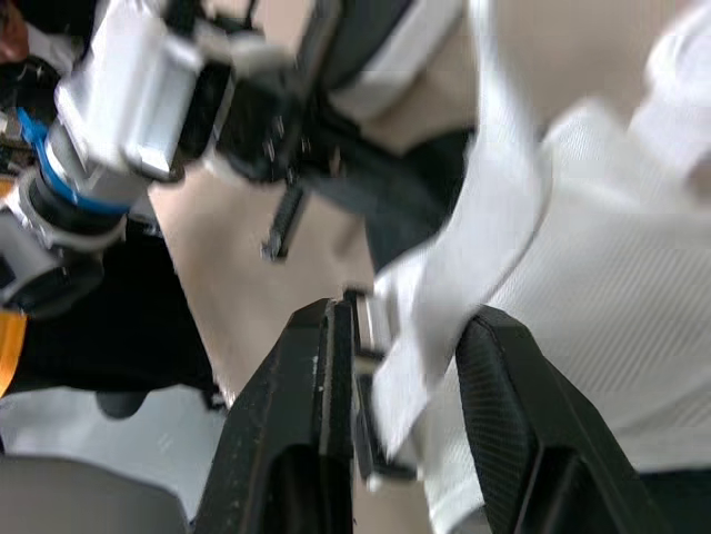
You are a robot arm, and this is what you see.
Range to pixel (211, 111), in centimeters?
About 16.2 centimeters from the camera.
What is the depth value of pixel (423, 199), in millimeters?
Around 168 millimeters.
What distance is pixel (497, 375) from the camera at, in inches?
Approximately 2.8 inches.
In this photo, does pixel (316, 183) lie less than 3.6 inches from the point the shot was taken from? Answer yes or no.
no
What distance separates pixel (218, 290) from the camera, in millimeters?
Somewhere near 313 millimeters.
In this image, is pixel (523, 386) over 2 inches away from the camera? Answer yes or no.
yes
